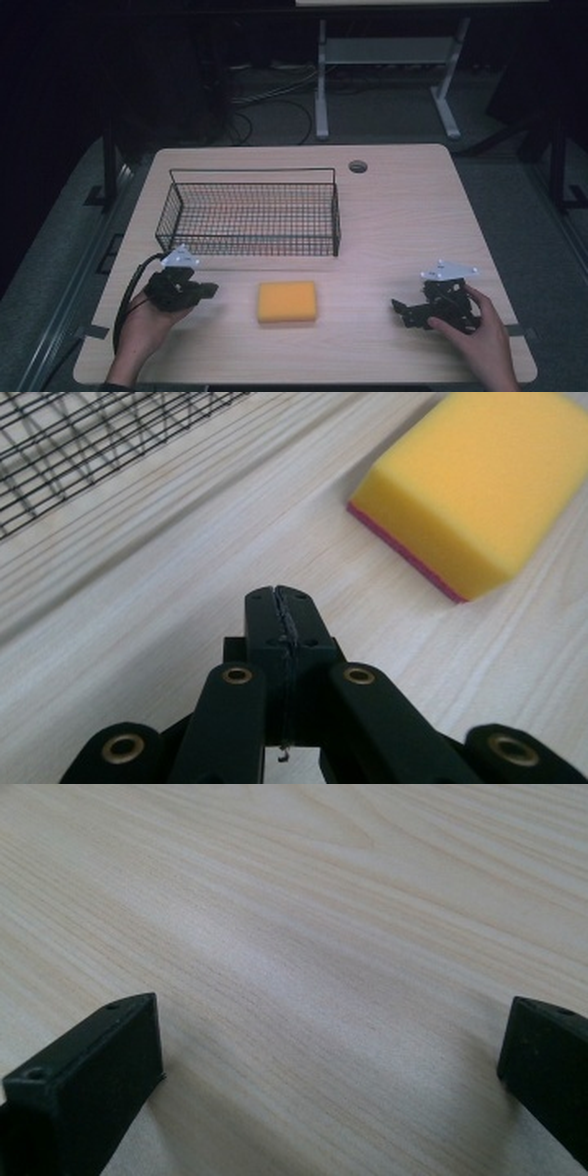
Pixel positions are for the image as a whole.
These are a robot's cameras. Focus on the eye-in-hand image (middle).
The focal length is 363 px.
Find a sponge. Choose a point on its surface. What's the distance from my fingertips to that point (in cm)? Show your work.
Where the fingertips would meet: at (274, 616), depth ≈ 11.4 cm
Sponge: at (480, 484), depth ≈ 14.8 cm
Forward = object depth - fingertip depth = 14.8 - 11.4 = 3.4 cm
Right of the fingertips ≈ 8.8 cm
Down from the fingertips ≈ -5.2 cm
Distance = √(forward² + right² + down²) = √(3.4² + 8.8² + (-5.2)²) = 10.8 cm
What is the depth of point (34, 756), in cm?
12.2
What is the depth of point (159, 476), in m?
0.166
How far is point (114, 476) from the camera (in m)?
0.163
